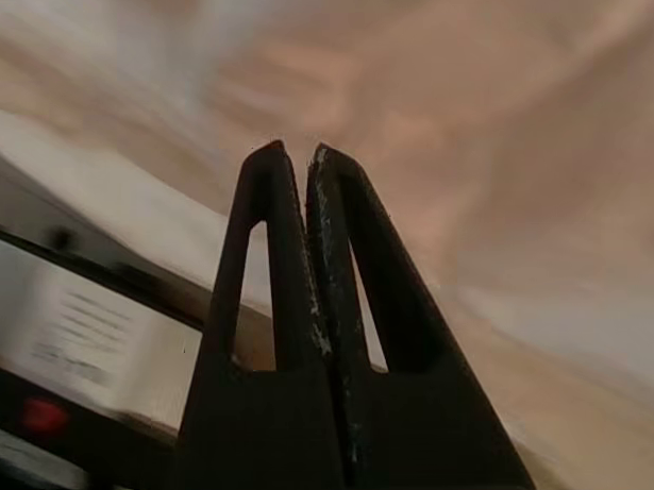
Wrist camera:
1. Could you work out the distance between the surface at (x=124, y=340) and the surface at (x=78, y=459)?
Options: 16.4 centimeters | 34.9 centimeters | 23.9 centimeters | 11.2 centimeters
11.2 centimeters
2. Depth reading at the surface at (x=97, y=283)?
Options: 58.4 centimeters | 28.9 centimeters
58.4 centimeters
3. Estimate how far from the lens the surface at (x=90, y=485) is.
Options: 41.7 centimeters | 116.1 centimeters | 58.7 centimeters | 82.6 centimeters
58.7 centimeters
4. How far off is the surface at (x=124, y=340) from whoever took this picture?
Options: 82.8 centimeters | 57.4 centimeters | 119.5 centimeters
57.4 centimeters
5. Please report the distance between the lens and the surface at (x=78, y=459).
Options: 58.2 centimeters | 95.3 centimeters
58.2 centimeters
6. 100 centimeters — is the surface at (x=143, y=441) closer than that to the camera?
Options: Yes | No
Yes
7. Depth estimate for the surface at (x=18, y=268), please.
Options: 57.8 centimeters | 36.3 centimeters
57.8 centimeters
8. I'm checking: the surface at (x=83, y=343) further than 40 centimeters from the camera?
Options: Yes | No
Yes
